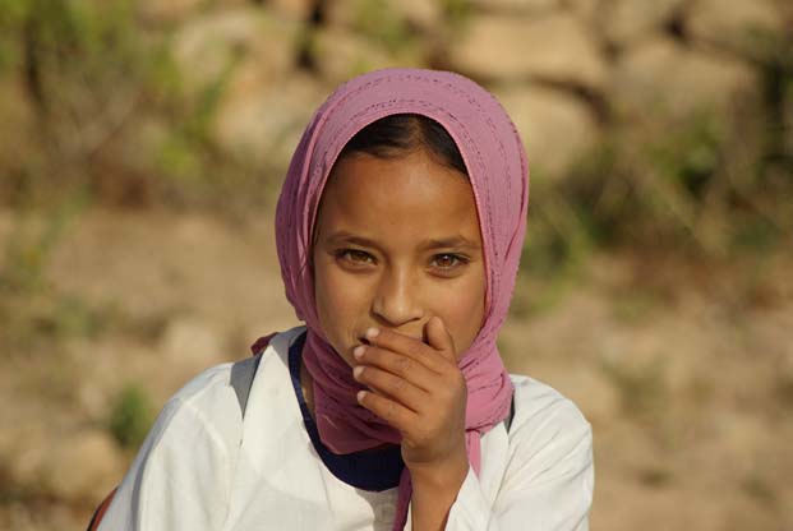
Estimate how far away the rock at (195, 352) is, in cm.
471.9
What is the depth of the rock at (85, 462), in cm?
382.0
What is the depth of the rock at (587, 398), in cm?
473.8
